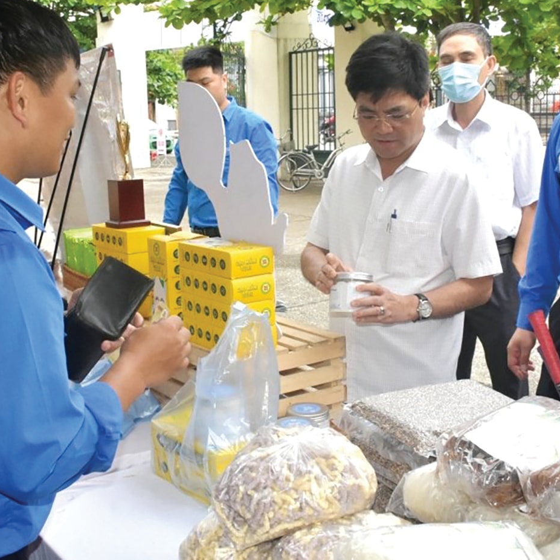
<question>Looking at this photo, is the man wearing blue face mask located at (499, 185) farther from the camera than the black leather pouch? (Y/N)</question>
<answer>Y</answer>
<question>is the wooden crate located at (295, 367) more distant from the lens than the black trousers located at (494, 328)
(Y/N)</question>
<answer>N</answer>
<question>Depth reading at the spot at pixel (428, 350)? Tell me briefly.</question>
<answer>The distance from the camera to the spot at pixel (428, 350) is 2.83 m.</answer>
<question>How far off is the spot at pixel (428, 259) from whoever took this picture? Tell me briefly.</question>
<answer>Measured from the camera, the spot at pixel (428, 259) is 2.78 m away.</answer>
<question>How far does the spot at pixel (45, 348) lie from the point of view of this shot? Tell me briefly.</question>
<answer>Relative to the camera, the spot at pixel (45, 348) sits at a depth of 1.79 m.</answer>
